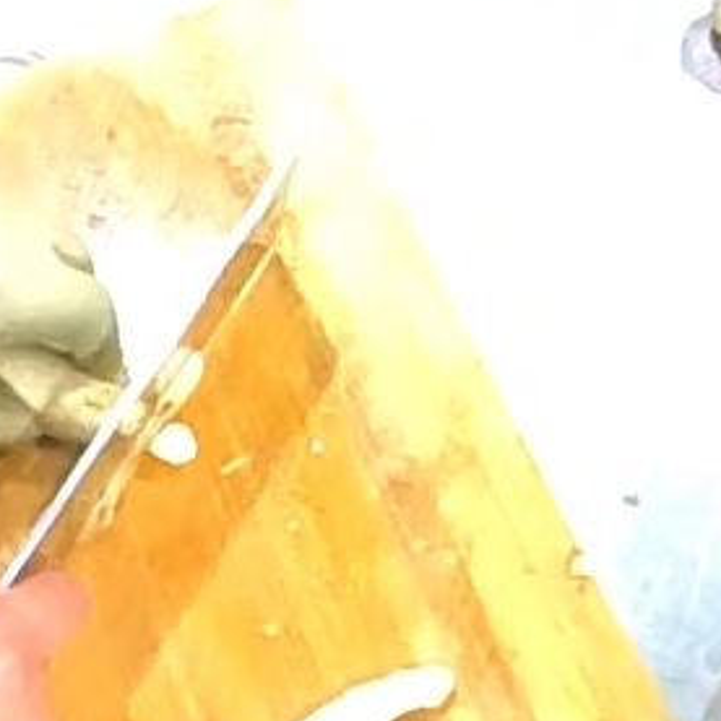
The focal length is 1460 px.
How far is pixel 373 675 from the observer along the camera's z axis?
0.494 meters

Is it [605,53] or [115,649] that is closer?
[115,649]

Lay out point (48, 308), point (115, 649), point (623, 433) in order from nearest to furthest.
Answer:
point (48, 308), point (115, 649), point (623, 433)

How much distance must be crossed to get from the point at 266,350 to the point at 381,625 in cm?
10.6

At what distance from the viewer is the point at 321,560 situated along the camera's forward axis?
507mm

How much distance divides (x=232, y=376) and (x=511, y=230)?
13.5 cm

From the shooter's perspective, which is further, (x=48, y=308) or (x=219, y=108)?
(x=219, y=108)

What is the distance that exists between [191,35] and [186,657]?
242 millimetres

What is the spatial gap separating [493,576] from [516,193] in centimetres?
16.2

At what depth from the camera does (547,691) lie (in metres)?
0.500

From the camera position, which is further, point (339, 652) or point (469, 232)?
point (469, 232)

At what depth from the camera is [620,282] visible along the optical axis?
578mm

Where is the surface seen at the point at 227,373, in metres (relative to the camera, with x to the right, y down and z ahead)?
(-0.048, 0.005, 0.526)

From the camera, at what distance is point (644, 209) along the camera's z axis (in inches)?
23.17

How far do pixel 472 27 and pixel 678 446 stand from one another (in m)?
0.192

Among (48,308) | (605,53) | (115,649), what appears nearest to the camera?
(48,308)

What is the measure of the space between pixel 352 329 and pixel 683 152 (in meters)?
0.164

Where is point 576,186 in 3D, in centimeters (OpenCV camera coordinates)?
(8.6, -7.0, 59.2)

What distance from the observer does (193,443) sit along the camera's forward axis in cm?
50.8

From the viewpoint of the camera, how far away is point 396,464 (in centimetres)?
51.9

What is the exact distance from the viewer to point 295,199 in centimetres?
55.3

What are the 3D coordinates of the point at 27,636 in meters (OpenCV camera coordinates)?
(-0.089, 0.074, 0.388)

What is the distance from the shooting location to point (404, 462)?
52.0 cm
